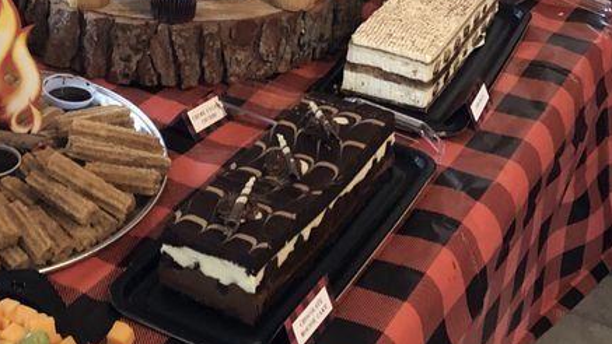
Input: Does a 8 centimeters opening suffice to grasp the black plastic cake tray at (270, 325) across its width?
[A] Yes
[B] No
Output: [B] No
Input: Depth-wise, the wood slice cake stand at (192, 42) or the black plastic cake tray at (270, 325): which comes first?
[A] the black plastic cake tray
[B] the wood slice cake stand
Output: [A] the black plastic cake tray
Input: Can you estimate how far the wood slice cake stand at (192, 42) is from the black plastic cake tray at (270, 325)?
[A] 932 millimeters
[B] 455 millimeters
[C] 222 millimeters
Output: [B] 455 millimeters
